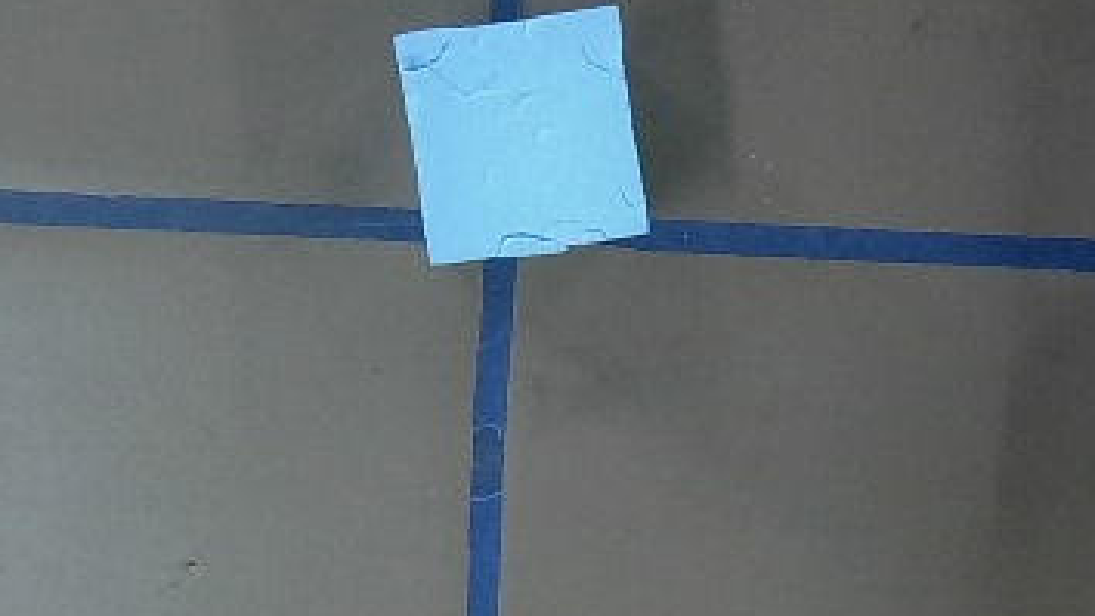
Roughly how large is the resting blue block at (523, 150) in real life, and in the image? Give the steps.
Real span ≈ 5.9 cm
Opposite edges: (505, 21), (538, 251)
Apparent span = √((538 − 505)² + (251 − 21)²) = 232 px
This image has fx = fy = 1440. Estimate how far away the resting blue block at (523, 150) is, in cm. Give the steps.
Depth = focal length × real span / apparent span = 1440 × 5.9 / 232 = 36.6 cm
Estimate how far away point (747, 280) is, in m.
0.444
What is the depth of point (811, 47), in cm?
43.3
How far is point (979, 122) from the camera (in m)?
0.439
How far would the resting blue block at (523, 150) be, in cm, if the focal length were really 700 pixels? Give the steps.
Depth = focal length × real span / apparent span = 700 × 5.9 / 232 = 17.8 cm
